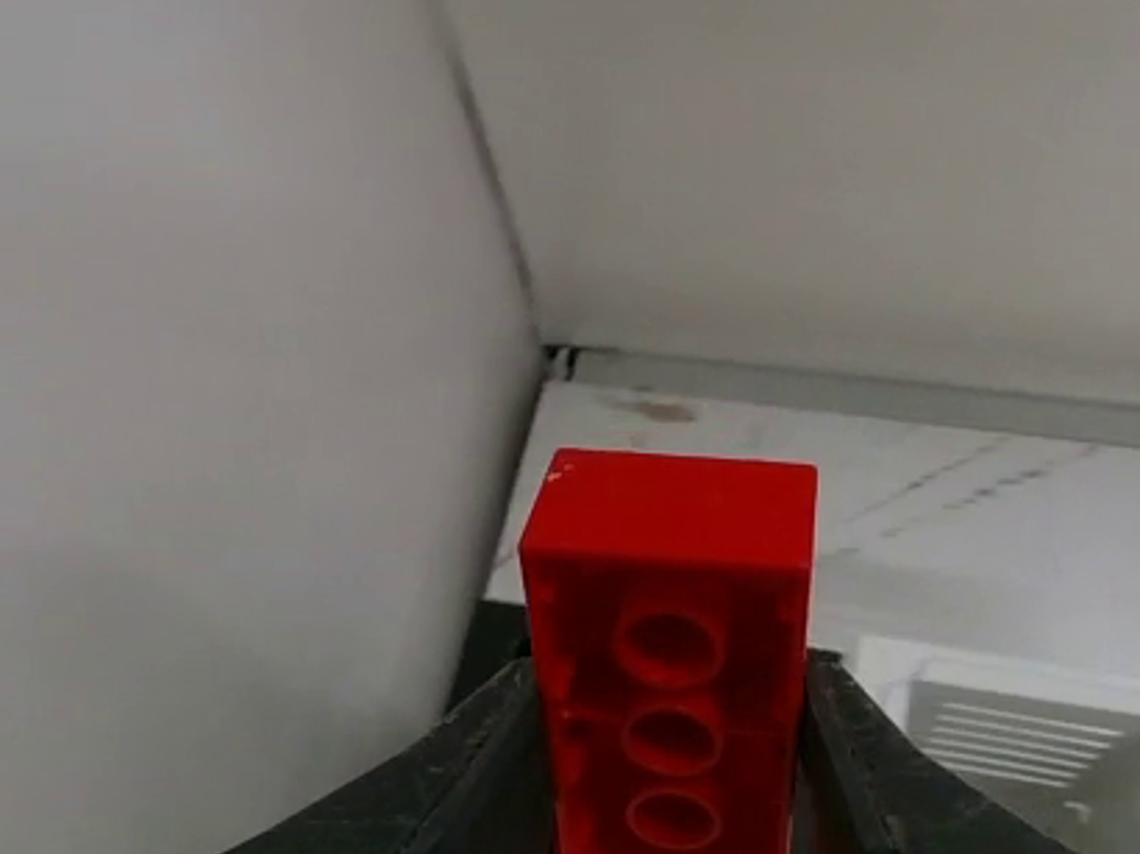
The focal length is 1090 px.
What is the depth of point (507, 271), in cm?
47.3
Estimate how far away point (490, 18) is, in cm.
36.2
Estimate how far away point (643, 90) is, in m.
0.380
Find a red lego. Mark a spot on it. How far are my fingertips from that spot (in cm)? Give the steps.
Where the fingertips would meet: pixel (674, 682), depth ≈ 14.9 cm
Red lego: pixel (668, 563), depth ≈ 11.7 cm
Ahead = object depth - fingertip depth = 11.7 - 14.9 = -3.2 cm
Right of the fingertips ≈ 0.1 cm
Down from the fingertips ≈ -1.6 cm
Total distance = √(ahead² + right² + down²) = √((-3.2)² + 0.1² + (-1.6)²) = 3.6 cm
